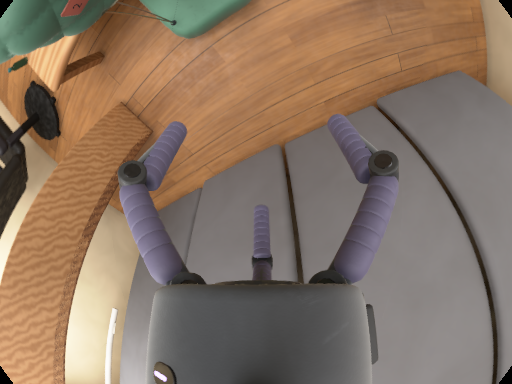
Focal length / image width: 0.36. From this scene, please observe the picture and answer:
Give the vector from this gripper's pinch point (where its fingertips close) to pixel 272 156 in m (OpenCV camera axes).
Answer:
(0.101, -0.198, 1.018)

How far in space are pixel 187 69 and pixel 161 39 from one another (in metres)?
0.259

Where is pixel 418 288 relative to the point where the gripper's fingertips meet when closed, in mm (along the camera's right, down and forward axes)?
(515, 330, 246)

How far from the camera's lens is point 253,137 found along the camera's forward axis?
1252mm

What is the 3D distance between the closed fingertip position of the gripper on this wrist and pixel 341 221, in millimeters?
672

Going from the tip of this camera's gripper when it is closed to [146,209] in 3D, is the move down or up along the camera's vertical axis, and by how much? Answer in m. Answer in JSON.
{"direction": "down", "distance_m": 0.030}

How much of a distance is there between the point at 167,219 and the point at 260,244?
5.459 feet

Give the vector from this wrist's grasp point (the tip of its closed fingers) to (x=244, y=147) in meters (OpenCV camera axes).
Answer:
(-0.085, -0.298, 1.190)

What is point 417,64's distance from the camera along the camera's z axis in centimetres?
69.2

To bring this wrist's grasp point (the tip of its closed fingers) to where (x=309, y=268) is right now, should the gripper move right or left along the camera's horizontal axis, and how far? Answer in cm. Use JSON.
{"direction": "right", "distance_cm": 20.4}

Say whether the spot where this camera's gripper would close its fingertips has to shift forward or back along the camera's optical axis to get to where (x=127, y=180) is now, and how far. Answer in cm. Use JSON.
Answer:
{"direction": "back", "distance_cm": 6.4}

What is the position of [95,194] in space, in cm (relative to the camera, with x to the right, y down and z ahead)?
(-80.1, 1.2, 68.8)

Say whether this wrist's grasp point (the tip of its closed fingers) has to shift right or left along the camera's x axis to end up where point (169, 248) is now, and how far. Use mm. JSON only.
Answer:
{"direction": "left", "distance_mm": 33}

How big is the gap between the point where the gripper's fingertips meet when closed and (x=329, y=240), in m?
0.653

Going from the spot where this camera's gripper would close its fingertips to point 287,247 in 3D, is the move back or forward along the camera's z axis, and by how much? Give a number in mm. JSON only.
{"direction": "forward", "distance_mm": 608}

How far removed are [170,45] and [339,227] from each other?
1262 millimetres

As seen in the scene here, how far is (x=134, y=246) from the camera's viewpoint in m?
2.026

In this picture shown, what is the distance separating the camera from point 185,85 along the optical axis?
3.105 feet

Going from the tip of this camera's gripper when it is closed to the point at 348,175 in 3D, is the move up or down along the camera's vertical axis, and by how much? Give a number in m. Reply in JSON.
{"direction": "up", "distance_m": 0.053}

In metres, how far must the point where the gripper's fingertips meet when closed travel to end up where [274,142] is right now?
1.207
